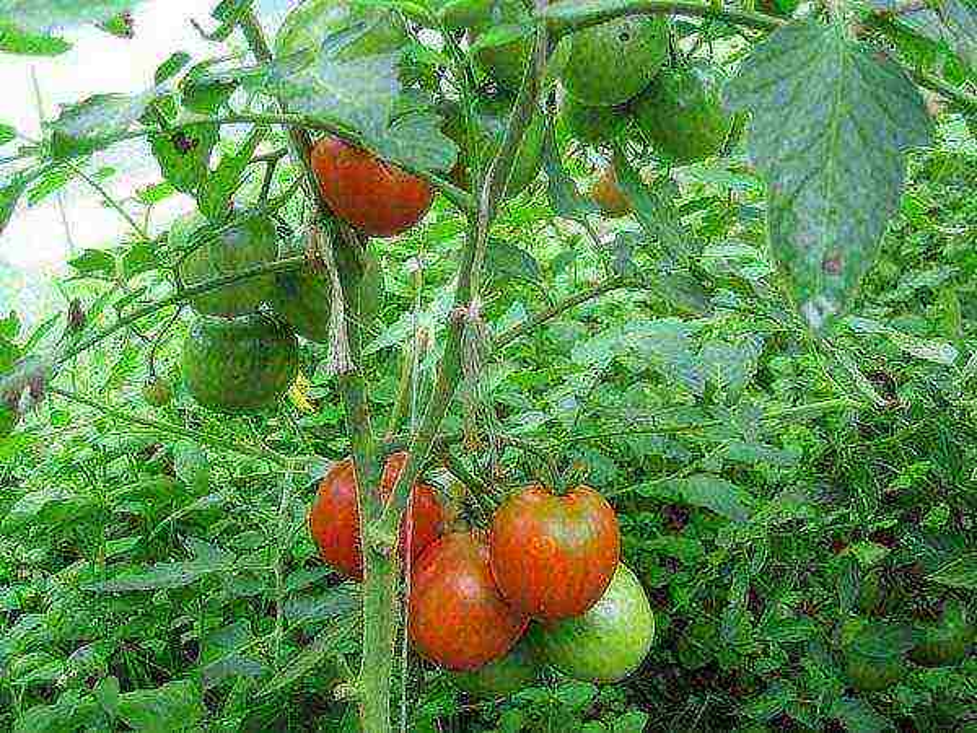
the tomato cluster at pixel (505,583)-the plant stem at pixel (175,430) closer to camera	The tomato cluster
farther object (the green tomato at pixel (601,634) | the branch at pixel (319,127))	The green tomato
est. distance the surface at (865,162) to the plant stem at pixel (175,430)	61.1 cm
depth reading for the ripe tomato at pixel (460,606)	90.3 cm
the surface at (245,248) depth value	91.9 cm
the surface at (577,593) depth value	89.6 cm
